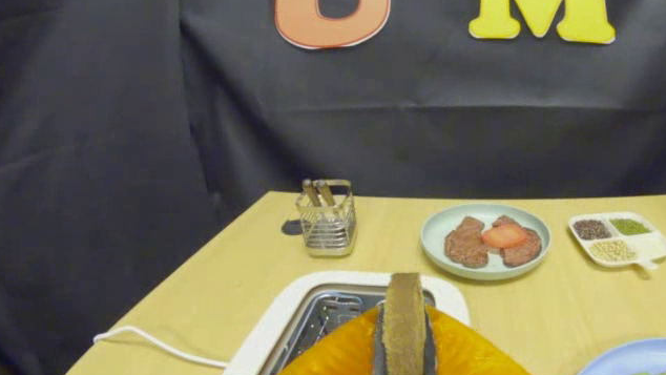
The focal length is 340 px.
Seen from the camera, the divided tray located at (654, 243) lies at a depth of 34.7 centimetres.
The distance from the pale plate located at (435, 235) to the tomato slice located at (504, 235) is 11.2 centimetres.
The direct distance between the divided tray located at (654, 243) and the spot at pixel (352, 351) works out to 55.0 centimetres.
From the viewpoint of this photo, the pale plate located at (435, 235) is 52.4 centimetres away.
